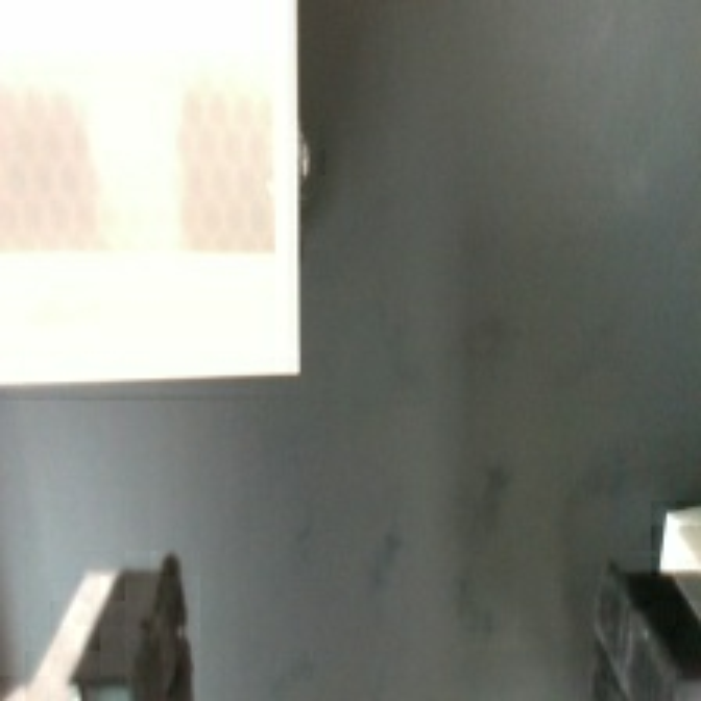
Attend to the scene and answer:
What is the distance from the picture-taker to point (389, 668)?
188mm

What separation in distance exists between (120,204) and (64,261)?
0.063ft

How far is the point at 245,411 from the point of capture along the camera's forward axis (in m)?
0.159

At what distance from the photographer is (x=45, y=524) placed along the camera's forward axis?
15.9 cm

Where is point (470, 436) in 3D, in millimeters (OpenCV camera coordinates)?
(40, 18, 171)

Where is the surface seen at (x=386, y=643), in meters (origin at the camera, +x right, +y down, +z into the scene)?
(0.012, 0.063, 0.185)

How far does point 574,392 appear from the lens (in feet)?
0.567

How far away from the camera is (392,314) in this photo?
15.9cm

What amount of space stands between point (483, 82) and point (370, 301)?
5.0cm

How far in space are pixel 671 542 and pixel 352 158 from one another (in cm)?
14.9

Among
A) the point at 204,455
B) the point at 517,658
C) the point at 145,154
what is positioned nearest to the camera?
the point at 145,154

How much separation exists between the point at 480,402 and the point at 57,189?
5.28 inches

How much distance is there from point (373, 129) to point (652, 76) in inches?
3.42

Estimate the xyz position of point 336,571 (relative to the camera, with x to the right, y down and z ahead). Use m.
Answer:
(-0.007, 0.045, 0.176)

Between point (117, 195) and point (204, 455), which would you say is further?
point (204, 455)

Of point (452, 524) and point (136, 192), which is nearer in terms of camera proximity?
point (136, 192)

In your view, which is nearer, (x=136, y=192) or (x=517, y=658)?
(x=136, y=192)

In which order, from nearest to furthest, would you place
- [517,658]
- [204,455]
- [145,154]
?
[145,154] → [204,455] → [517,658]

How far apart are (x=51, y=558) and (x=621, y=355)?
0.195 meters

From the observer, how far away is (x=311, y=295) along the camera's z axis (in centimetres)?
15.4

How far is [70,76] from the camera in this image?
133mm

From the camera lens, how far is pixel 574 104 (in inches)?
5.97

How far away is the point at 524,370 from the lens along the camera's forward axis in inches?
6.64
